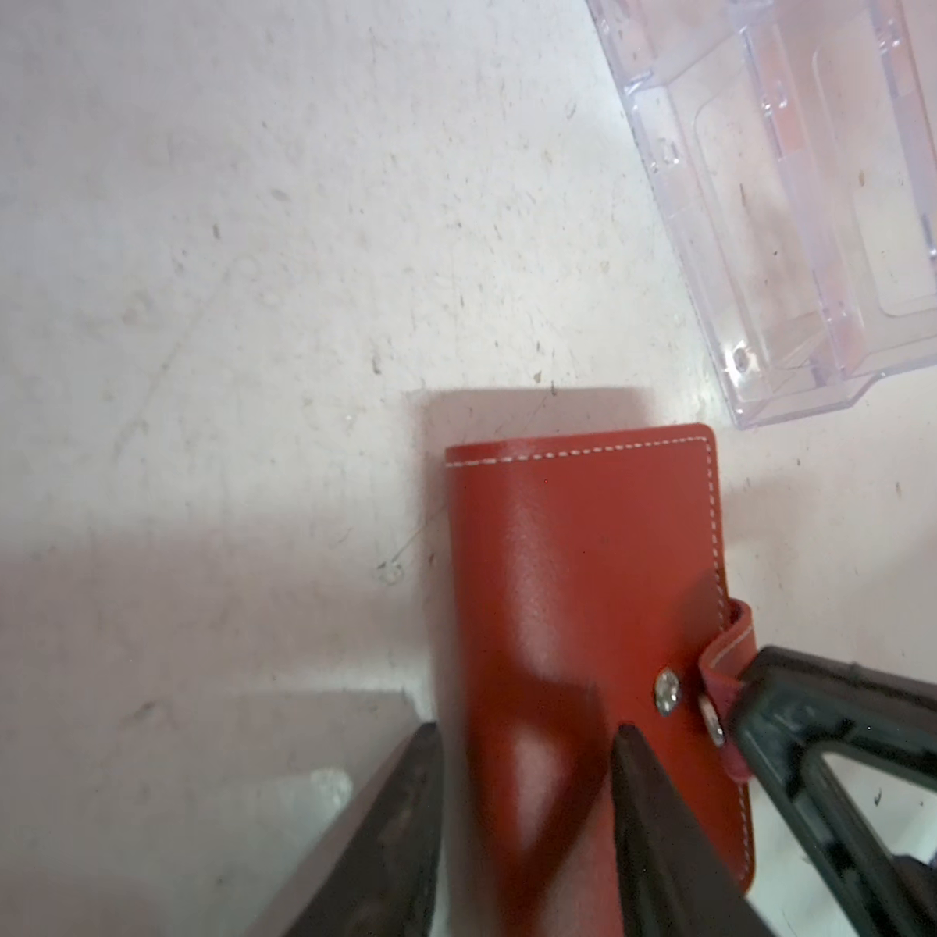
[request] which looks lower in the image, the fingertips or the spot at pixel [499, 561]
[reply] the fingertips
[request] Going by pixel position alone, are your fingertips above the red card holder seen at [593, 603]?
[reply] no
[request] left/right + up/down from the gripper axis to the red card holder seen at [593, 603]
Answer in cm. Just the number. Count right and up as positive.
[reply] [1.4, 2.0]
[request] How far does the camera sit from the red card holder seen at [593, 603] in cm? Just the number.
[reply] 10.0
